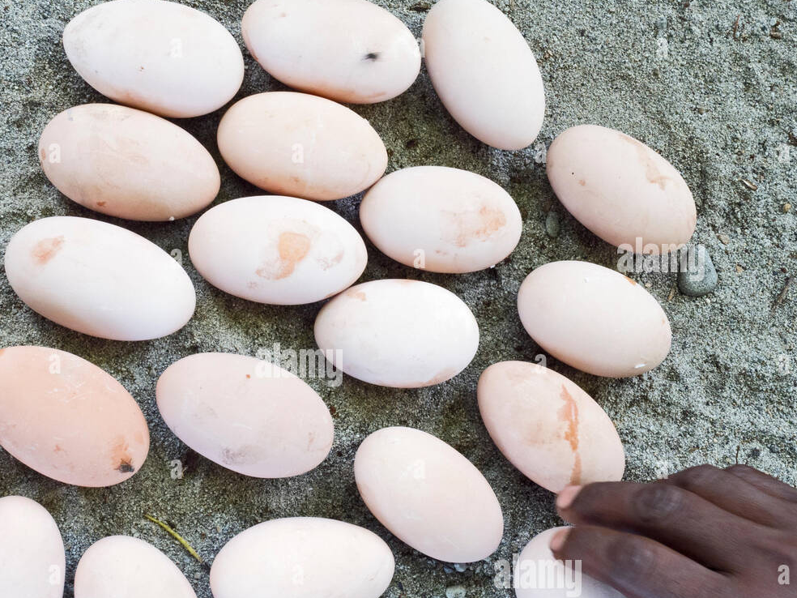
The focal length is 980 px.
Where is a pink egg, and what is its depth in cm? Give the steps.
Pixel: (127, 163)
Edges: (41, 139), (218, 188)
Apparent size = sqrt((218 - 41)**2 + (188 - 139)**2) = 184 px
Actual size ~ 7.6 cm
Depth = focal length * actual size / apparent size = 980 * 7.6 / 184 = 40.5 cm
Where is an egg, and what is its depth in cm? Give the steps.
Pixel: (99, 279)
Edges: (6, 249), (193, 308)
Apparent size = sqrt((193 - 6)**2 + (308 - 249)**2) = 196 px
Actual size ~ 8.0 cm
Depth = focal length * actual size / apparent size = 980 * 8.0 / 196 = 40.0 cm
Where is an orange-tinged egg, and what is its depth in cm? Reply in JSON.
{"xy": [61, 416], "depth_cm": 38.3}
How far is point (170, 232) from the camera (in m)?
0.431
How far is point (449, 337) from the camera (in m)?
0.410
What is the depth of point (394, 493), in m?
0.406
